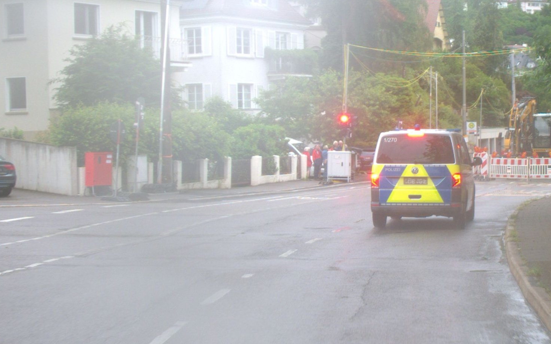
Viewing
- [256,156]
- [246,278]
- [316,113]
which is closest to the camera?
[246,278]

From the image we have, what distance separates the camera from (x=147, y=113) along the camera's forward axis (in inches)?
1575

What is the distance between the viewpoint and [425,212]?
2441 cm

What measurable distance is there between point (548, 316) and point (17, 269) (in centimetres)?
762

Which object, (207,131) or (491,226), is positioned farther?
(207,131)

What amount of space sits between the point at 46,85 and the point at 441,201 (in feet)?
100

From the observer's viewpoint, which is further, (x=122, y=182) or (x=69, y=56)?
(x=69, y=56)

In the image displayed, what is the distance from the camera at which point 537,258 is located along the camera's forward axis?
16.5 m

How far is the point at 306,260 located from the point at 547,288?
552cm

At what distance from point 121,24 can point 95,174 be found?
18.4 m

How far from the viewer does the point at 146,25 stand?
183 feet

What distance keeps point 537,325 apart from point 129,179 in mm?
27811

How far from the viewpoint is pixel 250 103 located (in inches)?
2745

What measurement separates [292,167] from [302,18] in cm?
2212

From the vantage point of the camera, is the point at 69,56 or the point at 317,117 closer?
the point at 69,56

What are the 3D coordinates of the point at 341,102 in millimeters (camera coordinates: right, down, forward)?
(3171, -3349, 61599)

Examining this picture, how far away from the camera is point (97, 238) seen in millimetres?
22583

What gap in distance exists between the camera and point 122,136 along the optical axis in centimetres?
3828

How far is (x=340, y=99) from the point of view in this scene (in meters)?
61.7

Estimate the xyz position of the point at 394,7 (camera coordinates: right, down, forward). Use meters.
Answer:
(7.18, -9.86, 76.92)

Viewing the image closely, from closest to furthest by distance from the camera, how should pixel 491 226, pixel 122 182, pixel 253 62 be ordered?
pixel 491 226, pixel 122 182, pixel 253 62

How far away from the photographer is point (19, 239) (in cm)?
2212

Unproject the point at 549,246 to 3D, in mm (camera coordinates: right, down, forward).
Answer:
(4000, 1090, 18597)
